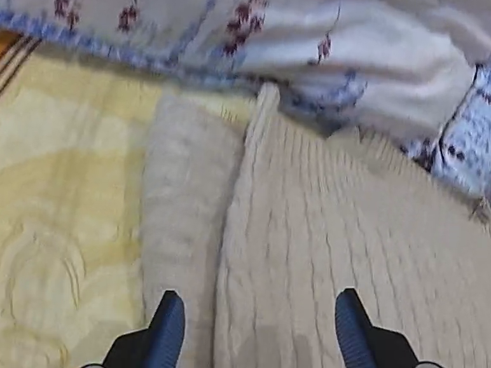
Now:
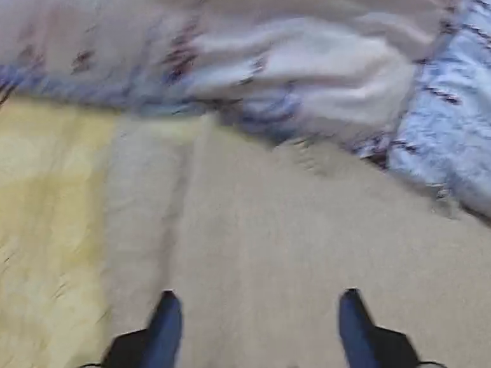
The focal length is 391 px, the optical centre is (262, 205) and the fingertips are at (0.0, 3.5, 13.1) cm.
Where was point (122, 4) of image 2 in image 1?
out of view
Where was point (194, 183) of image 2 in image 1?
[244, 166]
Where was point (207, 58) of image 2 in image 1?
[266, 32]
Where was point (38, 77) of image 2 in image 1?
[72, 31]
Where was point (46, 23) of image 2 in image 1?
out of view
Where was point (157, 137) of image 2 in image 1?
[207, 112]
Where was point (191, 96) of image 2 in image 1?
[245, 72]
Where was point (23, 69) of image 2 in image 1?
[54, 21]
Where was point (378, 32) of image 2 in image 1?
[445, 29]
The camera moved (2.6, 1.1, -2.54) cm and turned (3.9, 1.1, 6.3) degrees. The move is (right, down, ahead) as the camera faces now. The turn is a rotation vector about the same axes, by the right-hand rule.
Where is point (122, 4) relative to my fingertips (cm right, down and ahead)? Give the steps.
Match in image 1: out of view, so can't triangulate
Depth by eye ≈ 20.1 cm
Right of the camera ≈ -8.4 cm
Down from the camera ≈ -12.1 cm
Offset = (right, down, depth) − fingertips = (-8.4, -12.1, 20.1) − (0.0, 3.5, 13.1) = (-8.4, -15.6, 7.0) cm
Would the fingertips close on that exact spot? no
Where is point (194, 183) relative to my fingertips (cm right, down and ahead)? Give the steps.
Match in image 1: (244, 166)
Lens distortion: small
Corrected for the turn = (244, 166) rotated by (-3.9, -1.1, -6.3) degrees = (234, 195)
Shift in x = 234 − 194 = 40 px
Pixels from centre = 234 − 262 = -28 px
Depth = (focal length × move right − pixels from centre × move ahead) / shift = (391 × 2.6 − (-28) × (-2.54)) / 40 = (1016.6 − 71.12) / 40 = 945.48 / 40 = 23.6 cm
Right of the camera = (x − centre x) × depth / focal length = (194 − 262) × 23.6 / 391 = -4.1 cm
Down from the camera = (y − centre y) × depth / focal length = (183 − 205) × 23.6 / 391 = -1.3 cm
Offset = (right, down, depth) − fingertips = (-4.1, -1.3, 23.6) − (0.0, 3.5, 13.1) = (-4.1, -4.8, 10.5) cm
Would the fingertips close on that exact spot? no
